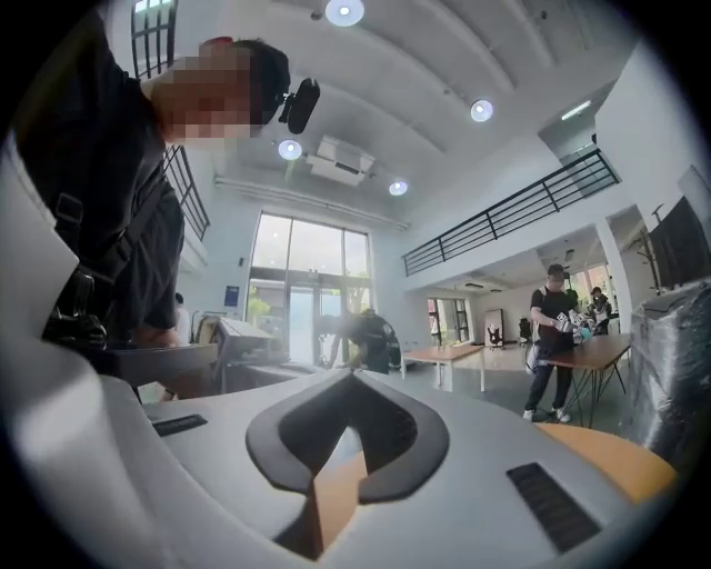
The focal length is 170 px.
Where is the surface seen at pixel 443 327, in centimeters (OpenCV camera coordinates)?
(355.0, 181.8, 620.2)

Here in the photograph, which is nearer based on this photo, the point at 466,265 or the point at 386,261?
the point at 466,265

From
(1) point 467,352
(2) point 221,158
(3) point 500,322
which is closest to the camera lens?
(1) point 467,352

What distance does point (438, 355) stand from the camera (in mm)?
2318

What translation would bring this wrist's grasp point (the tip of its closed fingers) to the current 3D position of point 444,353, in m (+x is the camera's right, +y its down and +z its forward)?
(1.393, 1.065, 2.211)

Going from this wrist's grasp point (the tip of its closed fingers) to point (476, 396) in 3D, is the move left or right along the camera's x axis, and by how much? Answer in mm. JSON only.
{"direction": "right", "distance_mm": 2021}

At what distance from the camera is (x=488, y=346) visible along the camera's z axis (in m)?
5.623

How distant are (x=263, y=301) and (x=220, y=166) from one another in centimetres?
384.5

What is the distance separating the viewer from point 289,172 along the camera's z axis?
13.119ft

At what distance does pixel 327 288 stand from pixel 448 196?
476.8cm

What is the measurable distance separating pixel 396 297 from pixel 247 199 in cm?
552.3

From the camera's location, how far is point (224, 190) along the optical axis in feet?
12.045

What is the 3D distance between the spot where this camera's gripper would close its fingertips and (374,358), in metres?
1.924

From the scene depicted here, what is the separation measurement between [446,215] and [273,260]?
5279mm

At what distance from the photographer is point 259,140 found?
322.6 cm

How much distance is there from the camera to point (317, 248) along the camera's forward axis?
16.576 feet

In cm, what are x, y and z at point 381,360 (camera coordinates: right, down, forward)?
(30.1, 92.7, 186.1)

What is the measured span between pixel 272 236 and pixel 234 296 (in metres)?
1.997

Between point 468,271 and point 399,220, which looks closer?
point 468,271

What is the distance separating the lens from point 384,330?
1997 millimetres

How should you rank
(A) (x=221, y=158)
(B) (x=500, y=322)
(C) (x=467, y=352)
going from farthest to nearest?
(B) (x=500, y=322)
(A) (x=221, y=158)
(C) (x=467, y=352)

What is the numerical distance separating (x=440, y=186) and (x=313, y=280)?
5.136m

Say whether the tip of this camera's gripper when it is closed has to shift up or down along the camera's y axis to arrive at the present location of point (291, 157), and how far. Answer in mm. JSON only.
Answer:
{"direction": "up", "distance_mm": 3094}

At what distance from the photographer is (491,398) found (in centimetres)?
187.9

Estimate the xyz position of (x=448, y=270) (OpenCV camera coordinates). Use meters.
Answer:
(2.656, -0.341, 4.461)

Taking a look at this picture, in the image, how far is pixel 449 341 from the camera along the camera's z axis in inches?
241.53

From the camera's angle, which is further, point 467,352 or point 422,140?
point 422,140
